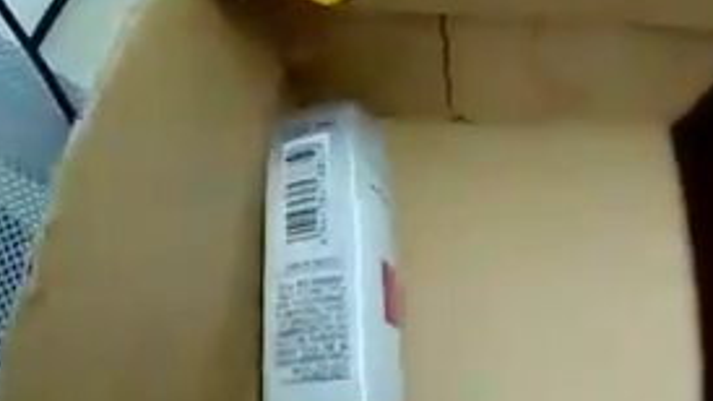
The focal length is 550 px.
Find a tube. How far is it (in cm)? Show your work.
Location: (329, 246)
Endpoints: (264, 356), (399, 356)
Size in pixels = 399 - 264 = 135 px
Actual size ≈ 2.9 cm
Depth = focal length · actual size / size in pixels = 550 · 2.9 / 135 = 11.8 cm
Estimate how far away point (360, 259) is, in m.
0.119
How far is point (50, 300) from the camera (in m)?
0.071
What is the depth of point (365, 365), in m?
0.110
